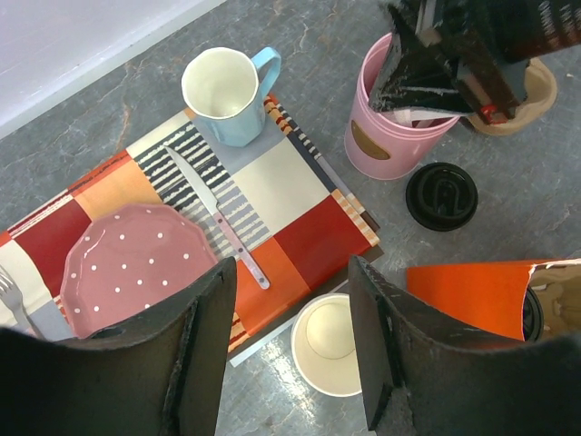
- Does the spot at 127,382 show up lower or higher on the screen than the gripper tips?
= Lower.
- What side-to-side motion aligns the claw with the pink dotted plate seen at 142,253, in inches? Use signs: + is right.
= -7.6
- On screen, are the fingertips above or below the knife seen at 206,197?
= Below.
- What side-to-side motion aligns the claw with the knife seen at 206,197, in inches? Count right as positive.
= -4.5
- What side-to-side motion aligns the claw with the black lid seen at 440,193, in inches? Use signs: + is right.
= 7.2
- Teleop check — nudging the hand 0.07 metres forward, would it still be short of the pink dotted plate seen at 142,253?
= Yes.
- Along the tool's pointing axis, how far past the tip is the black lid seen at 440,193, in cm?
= 22.5
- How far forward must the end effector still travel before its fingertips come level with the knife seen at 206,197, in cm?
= 23.8
